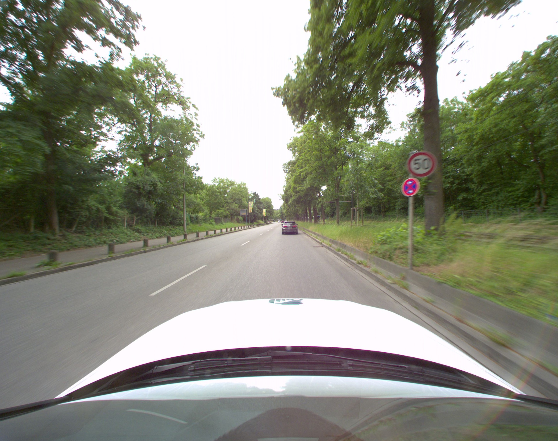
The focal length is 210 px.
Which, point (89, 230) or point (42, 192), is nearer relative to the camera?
point (42, 192)

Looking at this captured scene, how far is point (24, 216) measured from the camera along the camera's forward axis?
1126 centimetres

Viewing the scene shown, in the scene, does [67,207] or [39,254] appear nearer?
[39,254]

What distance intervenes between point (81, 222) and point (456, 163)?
33.6m

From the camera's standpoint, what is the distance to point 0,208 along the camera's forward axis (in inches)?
404

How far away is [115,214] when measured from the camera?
1656cm

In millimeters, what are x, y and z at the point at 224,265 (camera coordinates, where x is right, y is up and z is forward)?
(-1947, -1537, 7011)

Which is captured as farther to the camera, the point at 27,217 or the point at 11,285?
the point at 27,217

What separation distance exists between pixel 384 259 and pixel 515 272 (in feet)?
8.23

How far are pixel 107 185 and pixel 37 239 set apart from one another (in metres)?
6.13

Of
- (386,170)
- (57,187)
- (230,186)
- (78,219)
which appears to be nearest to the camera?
(57,187)

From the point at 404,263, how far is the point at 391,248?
2.90ft

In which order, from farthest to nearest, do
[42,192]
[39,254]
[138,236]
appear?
[138,236] → [42,192] → [39,254]

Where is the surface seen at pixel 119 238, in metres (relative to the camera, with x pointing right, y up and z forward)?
(-11.84, -1.36, 15.11)

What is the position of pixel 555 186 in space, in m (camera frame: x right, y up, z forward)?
(19.49, 2.34, 14.90)

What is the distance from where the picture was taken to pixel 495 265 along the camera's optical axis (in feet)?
13.6

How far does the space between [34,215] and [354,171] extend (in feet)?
62.7

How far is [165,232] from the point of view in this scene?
21345 mm

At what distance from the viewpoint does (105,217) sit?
52.1 ft

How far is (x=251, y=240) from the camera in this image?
16.2 metres

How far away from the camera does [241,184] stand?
71997 mm

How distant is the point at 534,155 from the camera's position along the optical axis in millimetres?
15786

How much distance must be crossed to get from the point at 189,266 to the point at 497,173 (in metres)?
26.1
